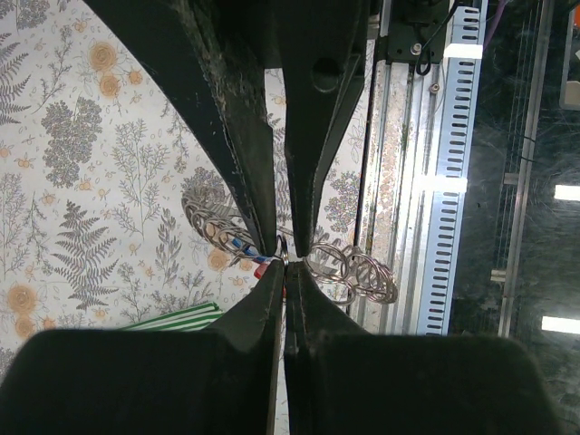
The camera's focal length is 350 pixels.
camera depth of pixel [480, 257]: 451 mm
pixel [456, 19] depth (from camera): 442 mm
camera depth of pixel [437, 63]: 444 mm
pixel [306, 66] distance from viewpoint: 86 mm
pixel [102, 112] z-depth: 484 mm
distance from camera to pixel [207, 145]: 108 mm
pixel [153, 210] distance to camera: 485 mm
